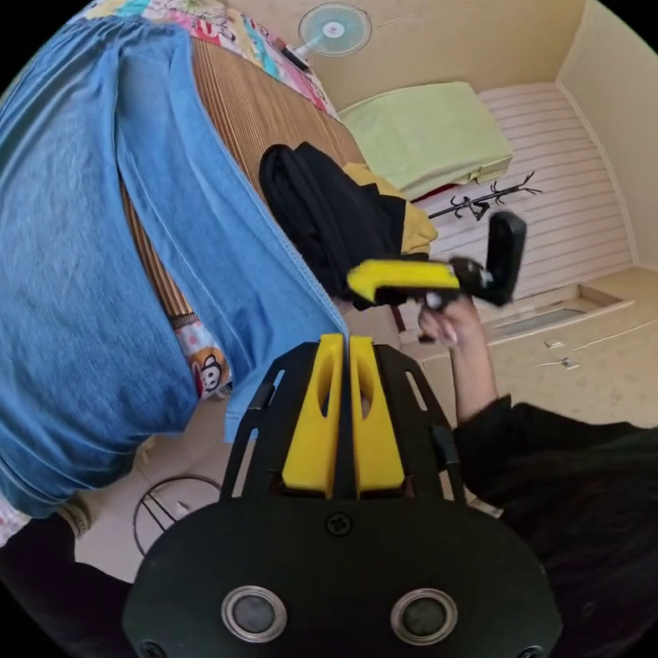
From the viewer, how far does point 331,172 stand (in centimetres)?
44.7

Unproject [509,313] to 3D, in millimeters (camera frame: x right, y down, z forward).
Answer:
(1964, -195, 2115)

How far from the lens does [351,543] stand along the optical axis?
0.039 m

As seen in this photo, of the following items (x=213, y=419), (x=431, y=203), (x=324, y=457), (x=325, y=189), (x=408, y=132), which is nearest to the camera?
(x=324, y=457)

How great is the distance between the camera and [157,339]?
200 millimetres

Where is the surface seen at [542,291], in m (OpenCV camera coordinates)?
(2.297, -0.445, 1.895)

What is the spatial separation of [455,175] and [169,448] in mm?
2566

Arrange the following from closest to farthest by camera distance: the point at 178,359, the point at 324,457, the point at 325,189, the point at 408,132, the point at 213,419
1. the point at 324,457
2. the point at 178,359
3. the point at 325,189
4. the point at 213,419
5. the point at 408,132

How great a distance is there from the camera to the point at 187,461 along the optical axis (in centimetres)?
66.2

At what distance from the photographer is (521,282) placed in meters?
1.972

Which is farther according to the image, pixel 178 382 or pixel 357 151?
pixel 357 151

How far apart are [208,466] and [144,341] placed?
0.760 m

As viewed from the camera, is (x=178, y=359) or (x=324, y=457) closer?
(x=324, y=457)

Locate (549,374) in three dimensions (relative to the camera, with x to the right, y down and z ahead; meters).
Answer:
(1.053, 0.207, 0.805)

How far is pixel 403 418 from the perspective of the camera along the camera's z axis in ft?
0.250

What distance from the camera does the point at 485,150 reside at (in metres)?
1.354

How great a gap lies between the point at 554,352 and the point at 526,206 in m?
1.671

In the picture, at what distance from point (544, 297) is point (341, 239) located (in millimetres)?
2747

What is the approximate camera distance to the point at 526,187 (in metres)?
1.530

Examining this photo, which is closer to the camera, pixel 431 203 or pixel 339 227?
pixel 339 227

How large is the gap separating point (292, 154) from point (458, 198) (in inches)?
84.78

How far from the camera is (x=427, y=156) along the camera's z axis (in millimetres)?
1552

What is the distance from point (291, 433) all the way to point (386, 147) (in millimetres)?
2259
